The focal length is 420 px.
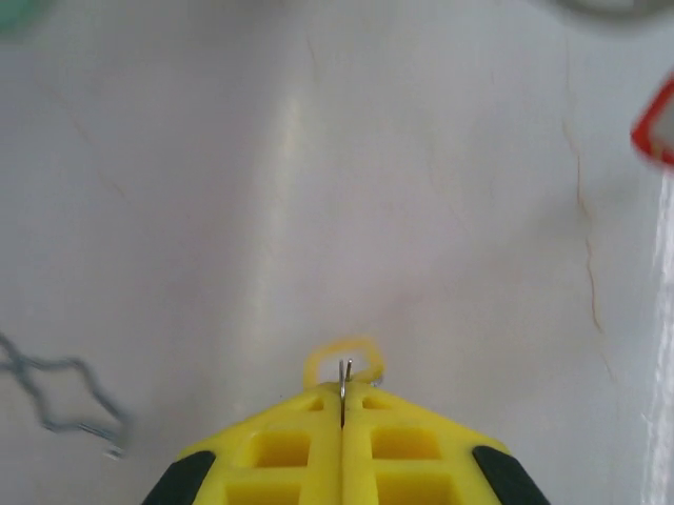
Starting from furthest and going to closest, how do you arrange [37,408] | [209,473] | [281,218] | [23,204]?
1. [23,204]
2. [37,408]
3. [281,218]
4. [209,473]

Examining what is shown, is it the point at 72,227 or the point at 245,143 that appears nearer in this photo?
the point at 245,143

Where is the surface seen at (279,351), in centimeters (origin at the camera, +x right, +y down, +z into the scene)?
(-3.1, 5.3, 21.9)

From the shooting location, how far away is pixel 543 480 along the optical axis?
173mm

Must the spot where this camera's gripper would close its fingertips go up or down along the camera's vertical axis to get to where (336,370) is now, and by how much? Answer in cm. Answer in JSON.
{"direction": "down", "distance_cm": 2.5}

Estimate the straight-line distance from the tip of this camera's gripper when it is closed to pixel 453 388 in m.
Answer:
0.11

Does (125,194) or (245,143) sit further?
(125,194)

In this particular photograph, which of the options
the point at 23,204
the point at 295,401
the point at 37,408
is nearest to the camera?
the point at 295,401

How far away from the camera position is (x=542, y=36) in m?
0.20

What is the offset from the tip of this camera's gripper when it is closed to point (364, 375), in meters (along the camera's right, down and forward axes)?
(0.012, 0.026, 0.109)

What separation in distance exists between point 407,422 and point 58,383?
274 millimetres

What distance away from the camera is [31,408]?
0.27 m

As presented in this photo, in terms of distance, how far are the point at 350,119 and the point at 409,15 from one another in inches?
2.58

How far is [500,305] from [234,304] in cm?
13.9

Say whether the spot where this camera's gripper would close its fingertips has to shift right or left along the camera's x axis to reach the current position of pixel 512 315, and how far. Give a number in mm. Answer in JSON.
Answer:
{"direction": "right", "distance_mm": 78}

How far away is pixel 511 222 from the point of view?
19.3 cm

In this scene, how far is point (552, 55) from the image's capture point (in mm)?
199

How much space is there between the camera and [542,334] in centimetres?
18.2

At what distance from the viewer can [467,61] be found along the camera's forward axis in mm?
211

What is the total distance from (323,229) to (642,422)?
6.44 inches

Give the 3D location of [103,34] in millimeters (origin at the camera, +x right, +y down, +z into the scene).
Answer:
(-171, -159, 299)

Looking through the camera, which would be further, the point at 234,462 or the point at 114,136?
the point at 114,136

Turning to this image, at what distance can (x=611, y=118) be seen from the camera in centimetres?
18.6

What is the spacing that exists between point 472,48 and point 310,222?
0.12m

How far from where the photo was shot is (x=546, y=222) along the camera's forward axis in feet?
0.62

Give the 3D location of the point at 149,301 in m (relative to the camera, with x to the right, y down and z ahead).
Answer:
(-0.114, 0.030, 0.250)
